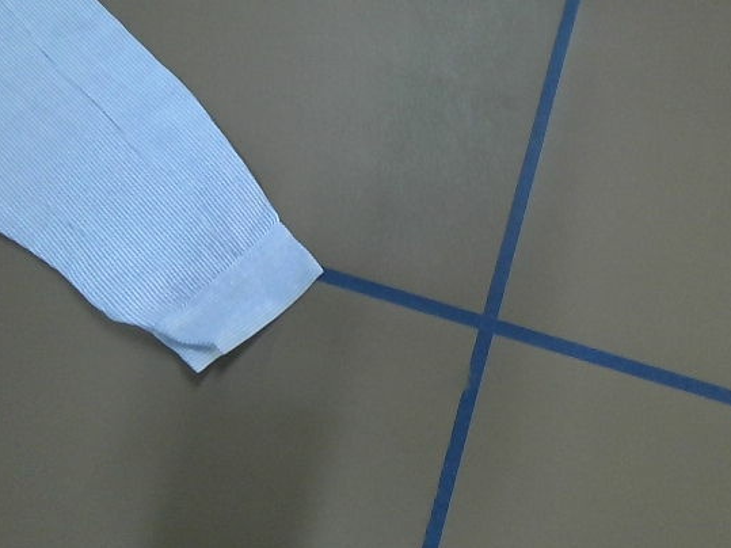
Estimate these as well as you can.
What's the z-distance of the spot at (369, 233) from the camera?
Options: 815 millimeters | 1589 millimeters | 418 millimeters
418 millimeters
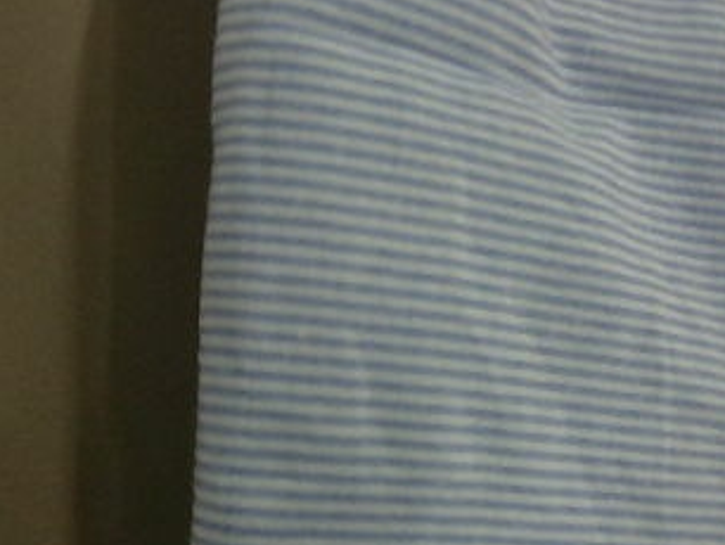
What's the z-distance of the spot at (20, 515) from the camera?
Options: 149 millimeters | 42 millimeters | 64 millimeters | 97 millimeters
149 millimeters
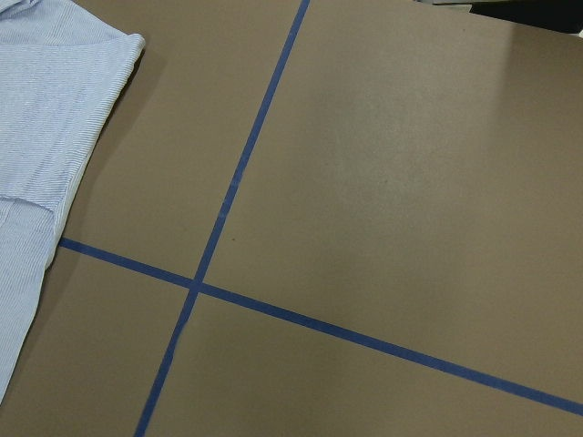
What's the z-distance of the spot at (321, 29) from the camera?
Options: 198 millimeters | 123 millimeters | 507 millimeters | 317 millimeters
507 millimeters
